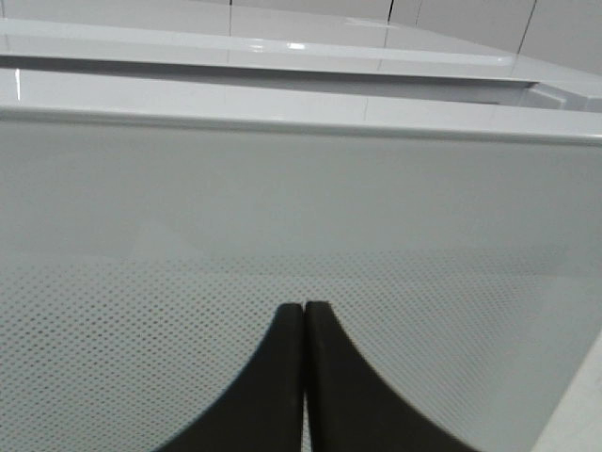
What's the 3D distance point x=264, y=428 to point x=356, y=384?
The real-world distance between point x=264, y=428 and point x=356, y=384 is approximately 1.9 cm.
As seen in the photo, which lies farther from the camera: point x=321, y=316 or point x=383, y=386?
Of point x=321, y=316 and point x=383, y=386, the camera is farther from point x=321, y=316.
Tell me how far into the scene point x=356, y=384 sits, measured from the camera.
Point x=356, y=384 lies at roughly 7.9 cm from the camera.
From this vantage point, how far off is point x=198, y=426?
From the viewpoint of this photo, point x=198, y=426 is 6.8 cm away.
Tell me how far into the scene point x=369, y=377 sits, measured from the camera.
The z-distance from the camera to point x=369, y=377 is 8.2 cm.
